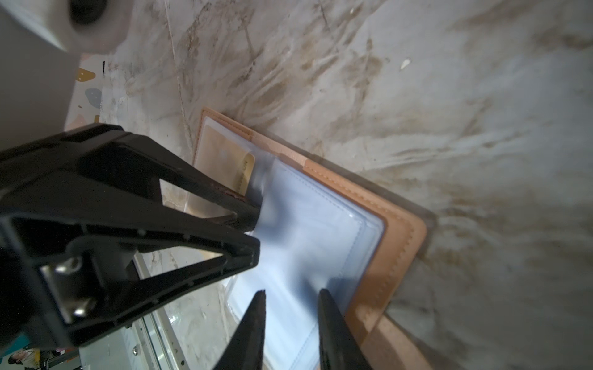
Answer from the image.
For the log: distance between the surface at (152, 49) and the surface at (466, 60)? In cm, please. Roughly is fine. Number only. 30
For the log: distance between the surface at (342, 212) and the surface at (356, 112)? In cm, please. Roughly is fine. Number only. 4
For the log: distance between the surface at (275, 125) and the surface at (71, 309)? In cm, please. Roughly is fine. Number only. 11
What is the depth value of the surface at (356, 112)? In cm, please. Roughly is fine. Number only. 9
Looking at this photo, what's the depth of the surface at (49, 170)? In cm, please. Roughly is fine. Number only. 6
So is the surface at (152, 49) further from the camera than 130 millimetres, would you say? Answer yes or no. Yes.
